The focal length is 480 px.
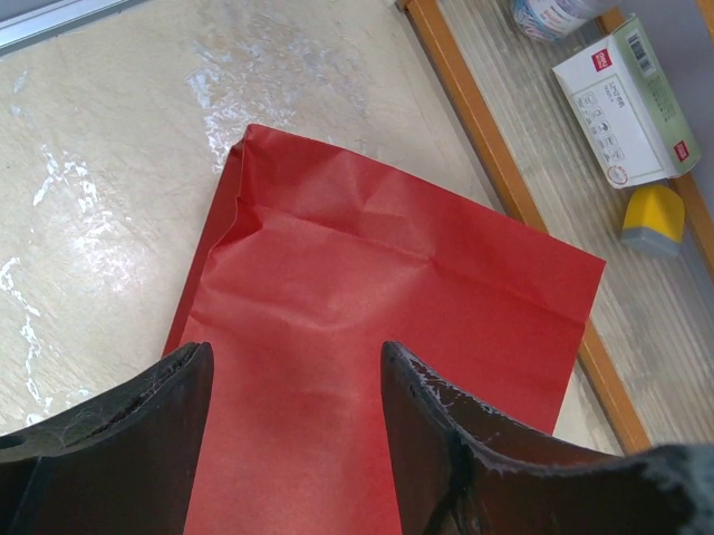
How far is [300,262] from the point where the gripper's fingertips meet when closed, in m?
0.101

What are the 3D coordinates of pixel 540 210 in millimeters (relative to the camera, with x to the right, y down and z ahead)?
(147, -46, 400)

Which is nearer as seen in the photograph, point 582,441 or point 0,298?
point 0,298

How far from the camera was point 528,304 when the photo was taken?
0.290 metres

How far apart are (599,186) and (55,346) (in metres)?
0.427

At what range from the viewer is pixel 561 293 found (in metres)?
0.301

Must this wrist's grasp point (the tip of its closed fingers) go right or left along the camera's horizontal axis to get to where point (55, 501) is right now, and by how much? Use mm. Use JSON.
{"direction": "left", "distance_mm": 18}

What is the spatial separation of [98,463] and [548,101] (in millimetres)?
424

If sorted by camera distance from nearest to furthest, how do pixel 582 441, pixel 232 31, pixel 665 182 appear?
pixel 232 31, pixel 582 441, pixel 665 182

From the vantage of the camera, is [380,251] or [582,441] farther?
[582,441]

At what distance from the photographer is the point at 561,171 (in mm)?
411

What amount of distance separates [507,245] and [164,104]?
0.223 m

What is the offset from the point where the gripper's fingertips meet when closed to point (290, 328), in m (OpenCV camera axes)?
(-0.014, 0.005, 0.090)

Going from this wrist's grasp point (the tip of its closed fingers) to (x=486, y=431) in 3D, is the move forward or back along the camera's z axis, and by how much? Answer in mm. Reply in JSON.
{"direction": "back", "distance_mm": 66}

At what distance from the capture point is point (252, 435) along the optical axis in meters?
0.233

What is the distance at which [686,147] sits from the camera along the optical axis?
36.6 centimetres

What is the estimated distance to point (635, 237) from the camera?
39.9 cm

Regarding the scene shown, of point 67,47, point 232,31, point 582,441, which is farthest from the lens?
point 582,441

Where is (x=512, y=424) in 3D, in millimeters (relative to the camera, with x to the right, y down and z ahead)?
(27, 28, 87)

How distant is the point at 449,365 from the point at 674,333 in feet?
0.981

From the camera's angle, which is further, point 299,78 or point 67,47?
point 299,78

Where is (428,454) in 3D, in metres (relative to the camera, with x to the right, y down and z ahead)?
(0.013, 0.034, 0.088)

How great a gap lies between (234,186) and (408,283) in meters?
0.103

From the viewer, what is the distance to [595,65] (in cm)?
36.0

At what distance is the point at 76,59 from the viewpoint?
27.1 centimetres

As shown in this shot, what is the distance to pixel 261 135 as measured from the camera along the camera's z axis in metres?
0.237

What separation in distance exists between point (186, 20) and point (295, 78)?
77 mm
